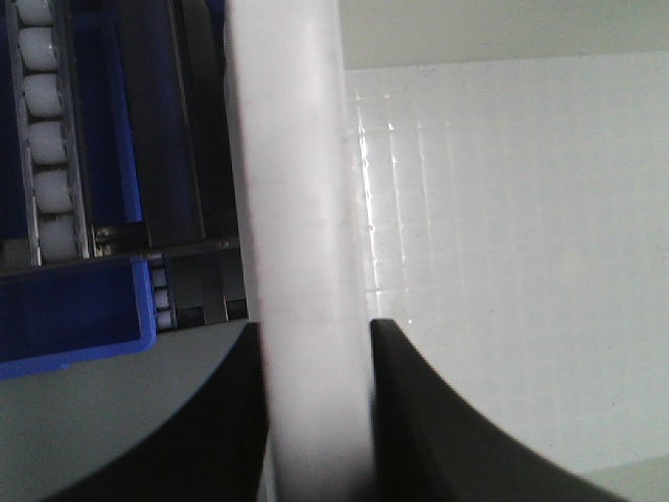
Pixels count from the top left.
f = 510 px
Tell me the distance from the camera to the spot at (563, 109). 32.4cm
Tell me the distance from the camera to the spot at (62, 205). 34.7cm
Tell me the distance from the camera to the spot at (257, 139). 8.6cm
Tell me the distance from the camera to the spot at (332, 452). 8.6cm
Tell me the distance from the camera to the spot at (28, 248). 36.0cm
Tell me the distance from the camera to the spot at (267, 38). 8.7cm
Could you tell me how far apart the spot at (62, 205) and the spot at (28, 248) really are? 4.3cm
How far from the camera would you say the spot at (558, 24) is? 29.8cm
